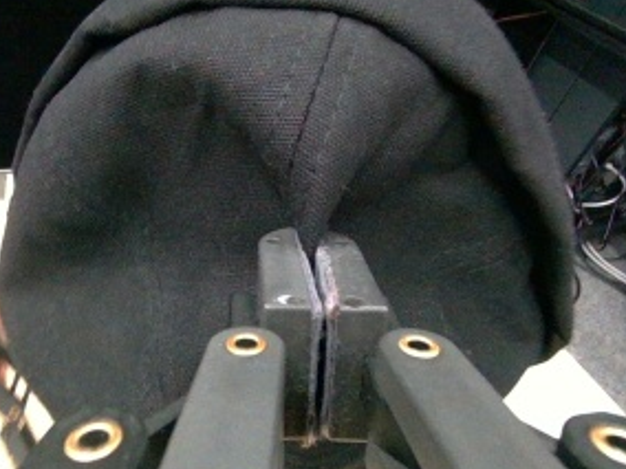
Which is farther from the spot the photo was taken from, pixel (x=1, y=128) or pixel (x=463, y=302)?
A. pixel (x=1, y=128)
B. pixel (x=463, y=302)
A
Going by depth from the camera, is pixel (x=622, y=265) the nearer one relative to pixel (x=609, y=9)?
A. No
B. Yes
A
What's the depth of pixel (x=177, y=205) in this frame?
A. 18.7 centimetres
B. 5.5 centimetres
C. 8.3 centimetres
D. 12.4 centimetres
D
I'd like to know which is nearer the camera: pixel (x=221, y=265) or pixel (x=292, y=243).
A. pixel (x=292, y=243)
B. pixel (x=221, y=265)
A
